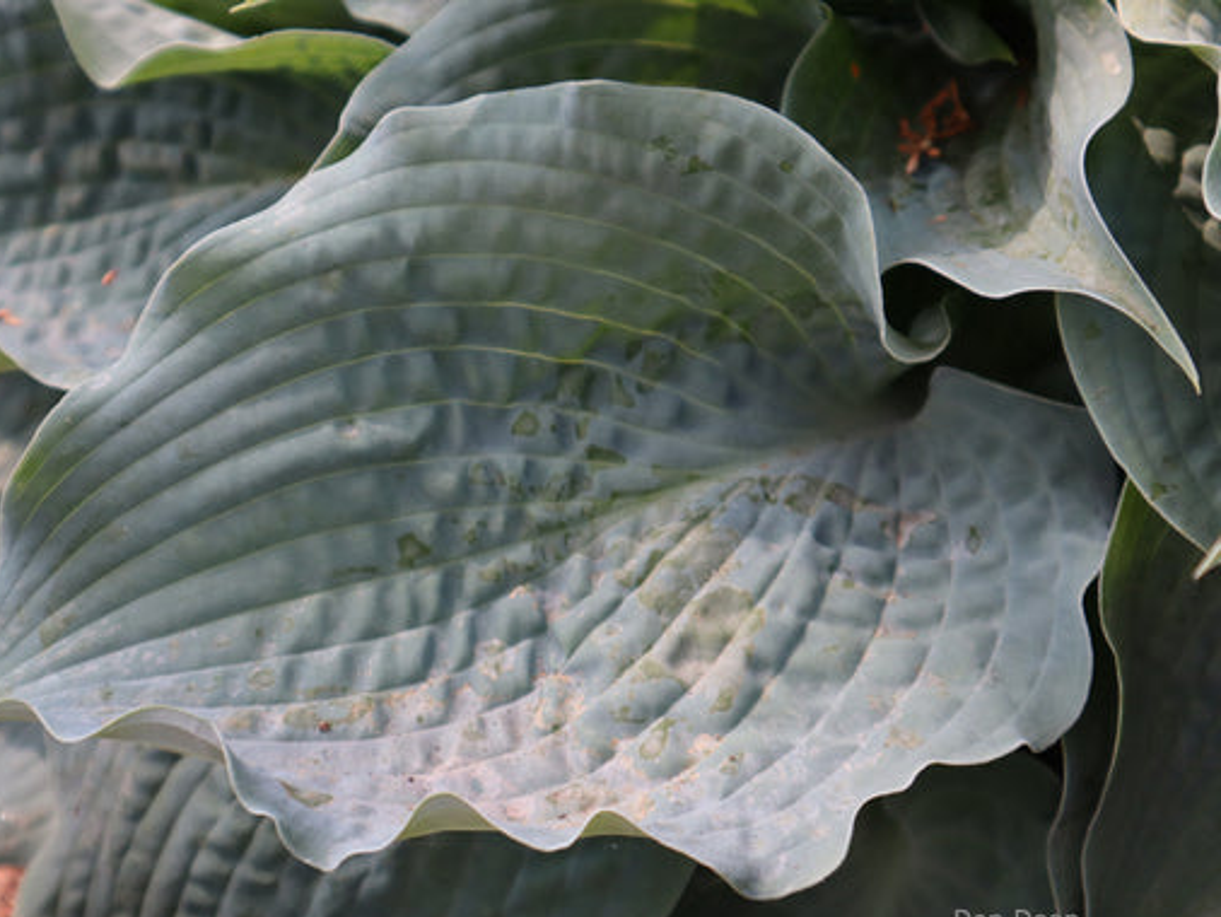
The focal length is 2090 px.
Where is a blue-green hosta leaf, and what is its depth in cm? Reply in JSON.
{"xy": [551, 507], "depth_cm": 44.0}
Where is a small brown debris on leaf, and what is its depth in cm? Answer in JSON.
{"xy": [932, 126], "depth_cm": 47.9}
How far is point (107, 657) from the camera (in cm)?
41.2
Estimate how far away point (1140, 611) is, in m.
0.44
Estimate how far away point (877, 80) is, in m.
0.48
